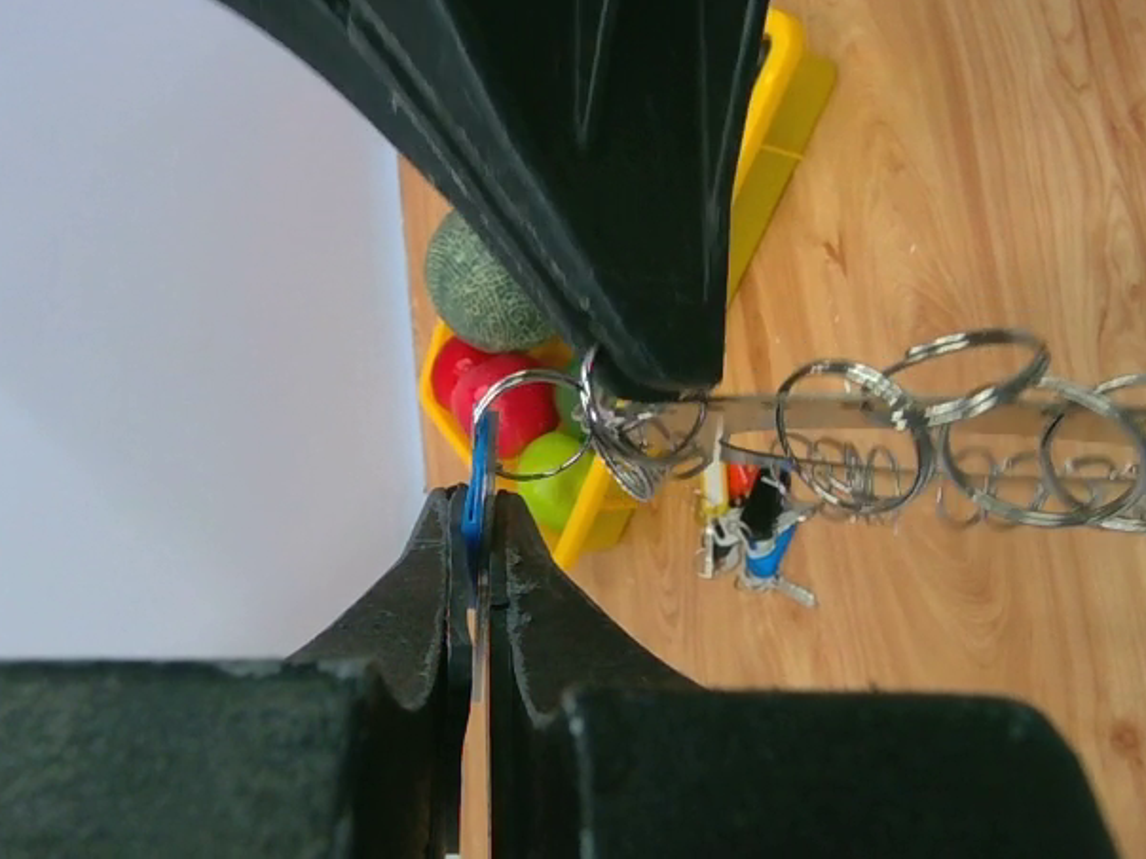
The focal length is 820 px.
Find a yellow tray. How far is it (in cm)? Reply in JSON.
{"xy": [794, 86], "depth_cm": 43.8}
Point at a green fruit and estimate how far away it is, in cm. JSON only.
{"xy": [486, 308], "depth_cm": 56.8}
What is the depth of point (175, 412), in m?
0.765
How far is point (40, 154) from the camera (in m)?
0.746
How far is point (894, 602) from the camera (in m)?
0.422
